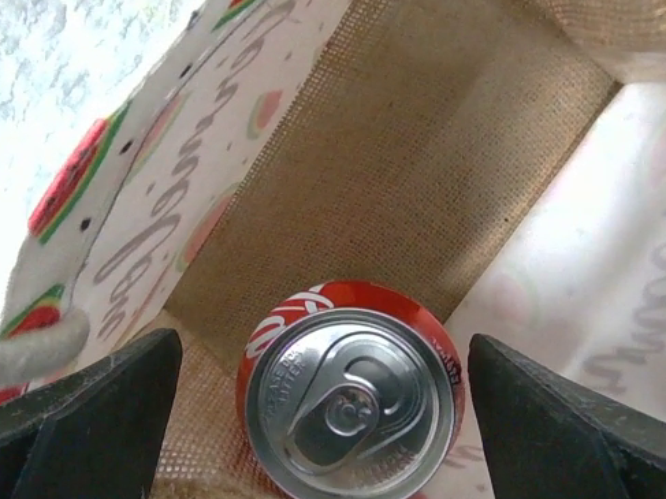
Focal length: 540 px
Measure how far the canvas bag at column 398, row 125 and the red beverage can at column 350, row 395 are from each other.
144 millimetres.

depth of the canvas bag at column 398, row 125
243 millimetres.

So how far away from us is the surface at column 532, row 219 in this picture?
234 millimetres.

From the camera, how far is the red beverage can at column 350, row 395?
136 millimetres.

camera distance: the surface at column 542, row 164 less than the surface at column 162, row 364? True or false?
False.

